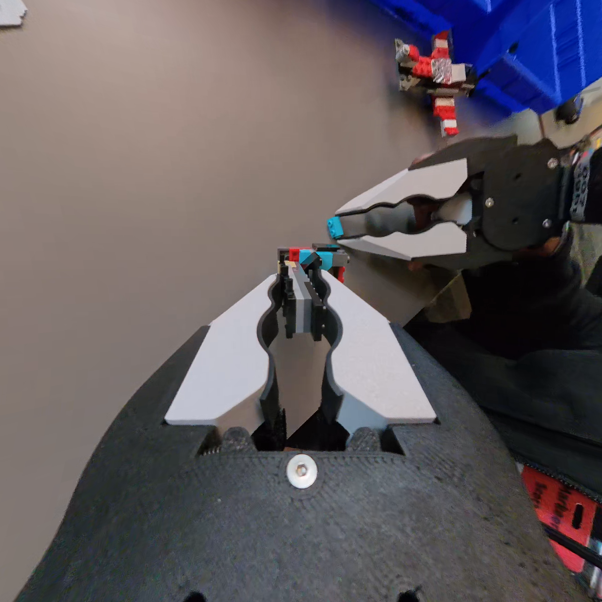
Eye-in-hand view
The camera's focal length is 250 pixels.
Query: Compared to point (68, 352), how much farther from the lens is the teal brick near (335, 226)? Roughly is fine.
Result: about 9cm
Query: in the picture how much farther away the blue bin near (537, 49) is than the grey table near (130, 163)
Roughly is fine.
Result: about 25cm
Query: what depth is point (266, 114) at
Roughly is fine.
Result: about 20cm
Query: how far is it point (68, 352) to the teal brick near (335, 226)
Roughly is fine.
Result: about 20cm
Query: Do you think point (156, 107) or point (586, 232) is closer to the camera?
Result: point (156, 107)
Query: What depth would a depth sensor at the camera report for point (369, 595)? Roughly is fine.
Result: about 4cm
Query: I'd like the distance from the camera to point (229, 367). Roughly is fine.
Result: about 8cm
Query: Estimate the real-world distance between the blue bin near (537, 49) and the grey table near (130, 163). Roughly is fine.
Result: about 63cm
